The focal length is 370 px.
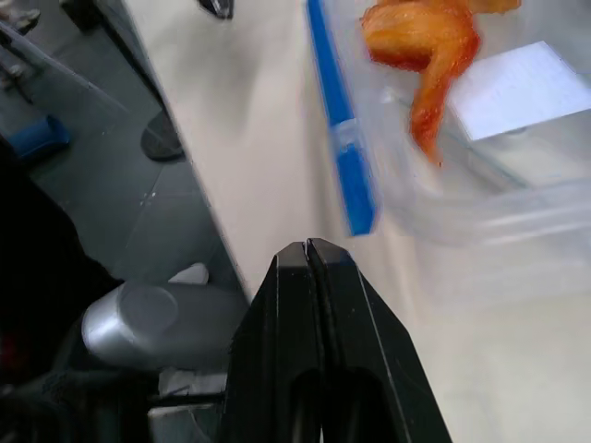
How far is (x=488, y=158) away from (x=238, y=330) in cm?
15.1

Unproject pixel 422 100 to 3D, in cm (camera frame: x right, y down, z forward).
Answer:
(6.1, -5.5, 16.7)

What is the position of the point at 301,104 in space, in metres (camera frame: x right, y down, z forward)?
(0.008, -0.077, 0.244)

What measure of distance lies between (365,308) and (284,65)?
0.247 m

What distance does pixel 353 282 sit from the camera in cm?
7.2

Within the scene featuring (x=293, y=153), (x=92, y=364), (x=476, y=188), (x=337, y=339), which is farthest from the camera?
(x=92, y=364)

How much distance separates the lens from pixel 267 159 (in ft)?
0.749

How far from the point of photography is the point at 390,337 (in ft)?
0.206

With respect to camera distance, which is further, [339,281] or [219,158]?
[219,158]

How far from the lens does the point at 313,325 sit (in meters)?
0.062

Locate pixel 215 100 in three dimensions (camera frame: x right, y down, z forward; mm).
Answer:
(-57, -92, 280)

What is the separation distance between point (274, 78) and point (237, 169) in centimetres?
8.6

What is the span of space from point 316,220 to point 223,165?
82mm

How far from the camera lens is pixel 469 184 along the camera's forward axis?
0.164 meters

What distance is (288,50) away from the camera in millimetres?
284

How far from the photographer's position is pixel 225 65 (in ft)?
0.991

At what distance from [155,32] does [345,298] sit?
15.66 inches

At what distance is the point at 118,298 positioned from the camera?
38.1 centimetres

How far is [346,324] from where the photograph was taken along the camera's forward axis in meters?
0.062

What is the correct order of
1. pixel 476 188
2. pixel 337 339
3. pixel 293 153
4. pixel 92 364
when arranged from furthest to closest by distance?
pixel 92 364 → pixel 293 153 → pixel 476 188 → pixel 337 339

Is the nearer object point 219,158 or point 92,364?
point 219,158

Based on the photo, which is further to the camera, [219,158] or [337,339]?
[219,158]

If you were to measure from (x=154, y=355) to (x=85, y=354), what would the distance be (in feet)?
0.214
